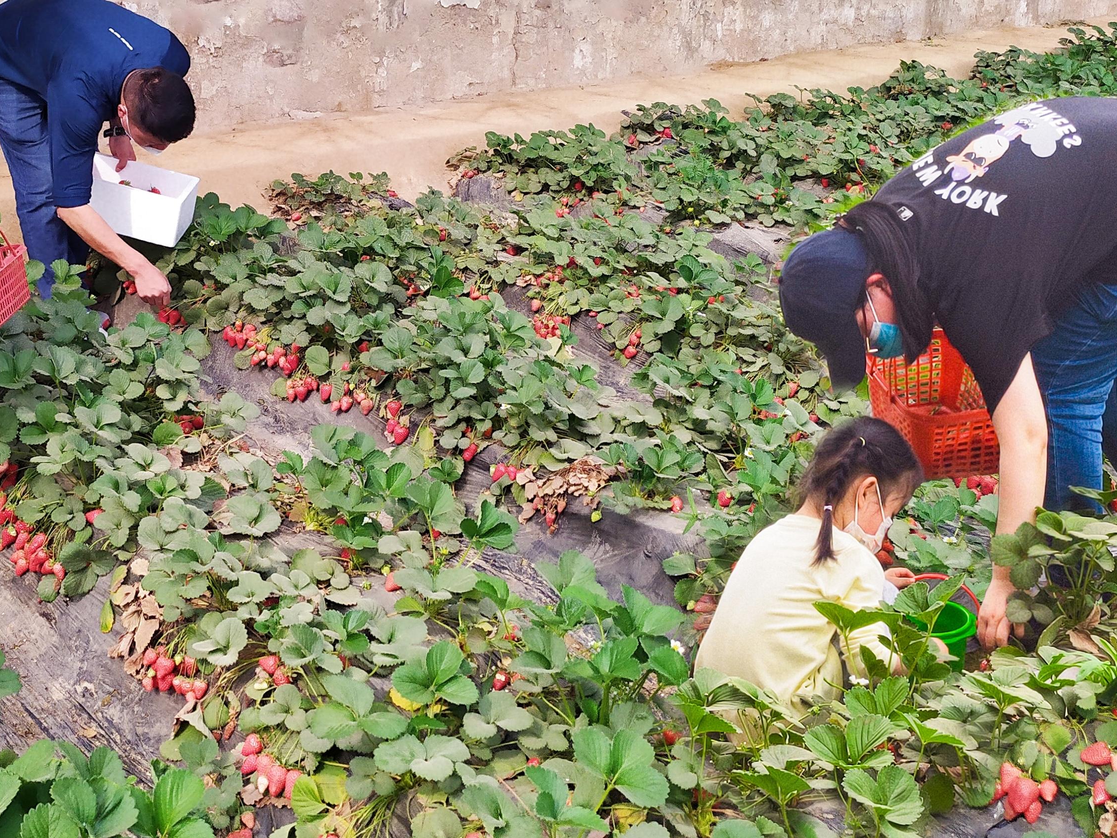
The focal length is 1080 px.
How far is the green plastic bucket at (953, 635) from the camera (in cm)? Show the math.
Endpoints: (909, 616), (959, 669)
Physical size ≈ 15.4 cm
Apparent size = sqrt((959 - 909)^2 + (669 - 616)^2) = 73 px
Distance = focal length * physical size / apparent size = 1080 * 15.4 / 73 = 227.8 cm
